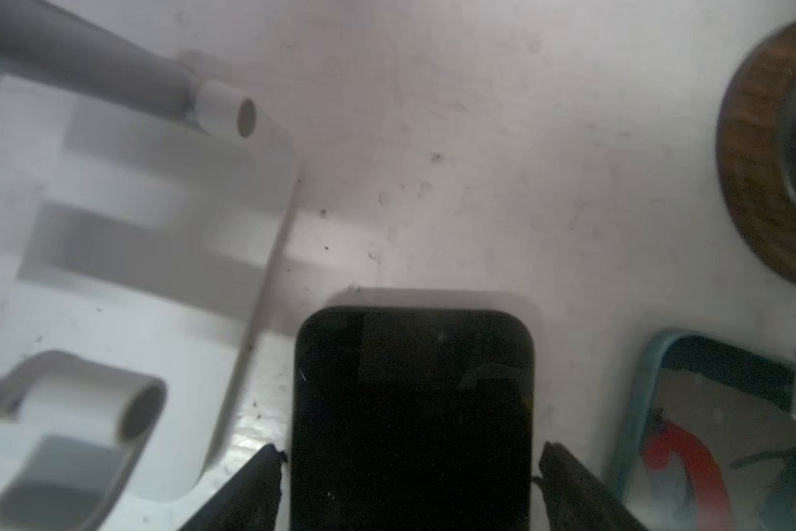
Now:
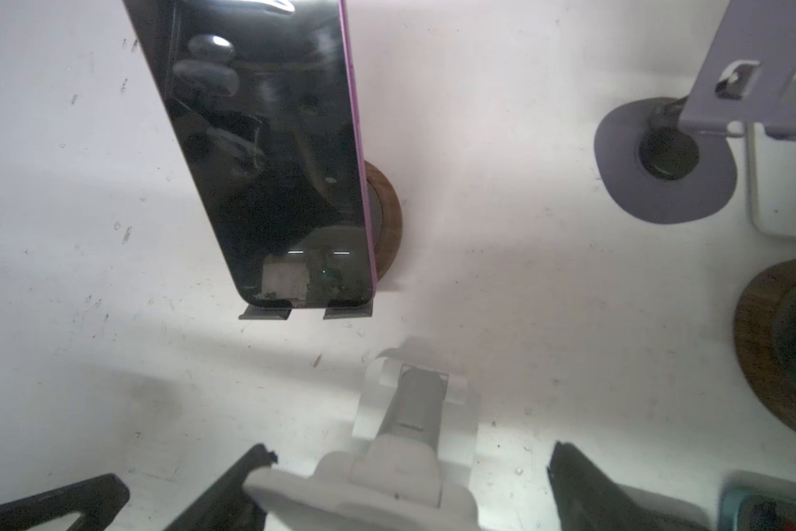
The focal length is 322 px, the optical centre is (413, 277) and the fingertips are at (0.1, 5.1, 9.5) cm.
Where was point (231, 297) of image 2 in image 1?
out of view
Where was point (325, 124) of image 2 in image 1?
out of view
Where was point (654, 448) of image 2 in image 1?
[566, 272]
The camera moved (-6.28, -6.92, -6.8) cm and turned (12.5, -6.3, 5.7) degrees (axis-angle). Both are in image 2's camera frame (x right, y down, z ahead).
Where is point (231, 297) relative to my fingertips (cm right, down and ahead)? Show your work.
Same point in image 1: out of view, so can't triangulate
Estimated depth ≈ 20.4 cm
Right of the camera = (x - centre x) * depth / focal length = (231 - 413) * 20.4 / 322 = -11.5 cm
Down from the camera = (y - centre y) * depth / focal length = (297 - 277) * 20.4 / 322 = 1.3 cm
Offset = (right, down, depth) - fingertips = (-11.5, 1.3, 20.4) - (0.1, 5.1, 9.5) = (-11.6, -3.8, 10.9) cm
Between the fingers? no
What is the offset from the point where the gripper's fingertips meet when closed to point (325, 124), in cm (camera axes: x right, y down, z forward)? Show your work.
Same point in image 1: out of view, so can't triangulate
Estimated depth ≈ 12.1 cm
Right of the camera ≈ -3.3 cm
Down from the camera ≈ -5.4 cm
Offset = (right, down, depth) - fingertips = (-3.3, -5.4, 12.1) - (0.1, 5.1, 9.5) = (-3.4, -10.5, 2.6) cm
Between the fingers? no
